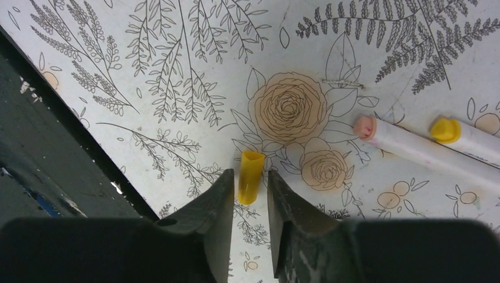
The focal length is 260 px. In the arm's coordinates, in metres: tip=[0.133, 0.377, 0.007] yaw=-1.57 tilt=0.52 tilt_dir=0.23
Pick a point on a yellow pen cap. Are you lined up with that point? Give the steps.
Yellow pen cap: pixel (252, 158)
Going straight down, the gripper lands at: (250, 174)
Error right in the picture ≈ 0.002 m
Error up in the picture ≈ 0.010 m
Picture right, in the arm's axes = (cos(yaw), sin(yaw)) = (cos(-1.57), sin(-1.57)) = (0.001, -1.000)
Picture up, in the arm's axes = (-sin(yaw), cos(yaw)) = (1.000, 0.001)
Move = error right · picture right + error up · picture up = 0.002 · (0.001, -1.000) + 0.010 · (1.000, 0.001) = (0.010, -0.002) m
Goal = tip + move = (0.133, 0.377) + (0.010, -0.002) = (0.143, 0.375) m
Length of the move = √(0.010² + (-0.002)²) = 0.010 m
Lined up (within 0.02 m)? 0.010 < 0.02, so yes
